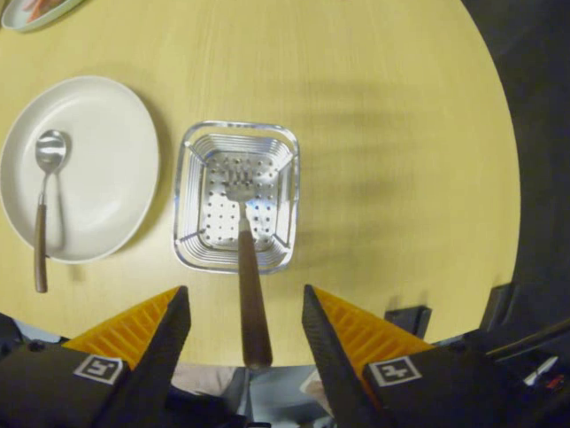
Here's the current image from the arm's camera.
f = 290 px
* **d(the yellow table at pixel (376, 121), point (269, 192)):** 15 centimeters.
* **the yellow table at pixel (376, 121) camera depth:** 29 centimeters.
* **the white oval plate at pixel (111, 157) depth value:** 25 centimeters.
